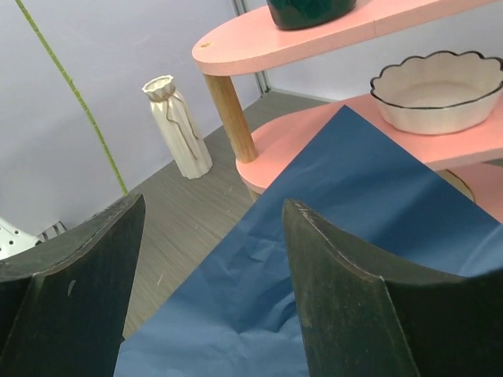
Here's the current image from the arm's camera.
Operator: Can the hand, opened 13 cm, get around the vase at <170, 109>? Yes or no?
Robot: yes
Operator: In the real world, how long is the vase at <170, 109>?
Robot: approximately 24.2 cm
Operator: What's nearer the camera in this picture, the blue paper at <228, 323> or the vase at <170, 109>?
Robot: the blue paper
